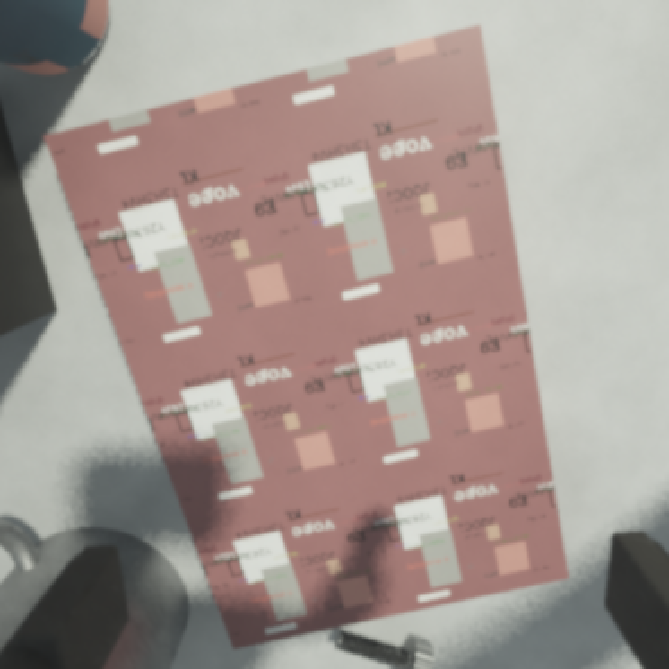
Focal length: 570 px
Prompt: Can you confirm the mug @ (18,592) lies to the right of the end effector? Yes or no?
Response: No

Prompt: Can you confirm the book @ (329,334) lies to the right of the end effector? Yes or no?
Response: No

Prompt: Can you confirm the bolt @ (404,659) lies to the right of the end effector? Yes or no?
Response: Yes

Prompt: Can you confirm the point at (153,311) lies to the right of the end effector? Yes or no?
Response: No

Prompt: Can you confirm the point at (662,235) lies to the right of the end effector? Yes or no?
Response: Yes

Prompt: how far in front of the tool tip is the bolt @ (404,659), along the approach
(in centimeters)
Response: 14.2 centimeters

